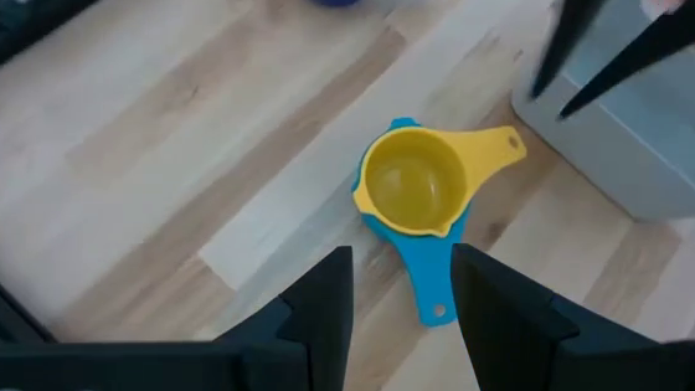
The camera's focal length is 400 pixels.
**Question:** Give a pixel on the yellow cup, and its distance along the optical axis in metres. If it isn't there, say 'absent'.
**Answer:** (411, 181), 0.330 m

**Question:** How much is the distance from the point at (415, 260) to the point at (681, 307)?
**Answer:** 0.257 m

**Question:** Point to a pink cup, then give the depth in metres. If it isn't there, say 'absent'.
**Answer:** absent

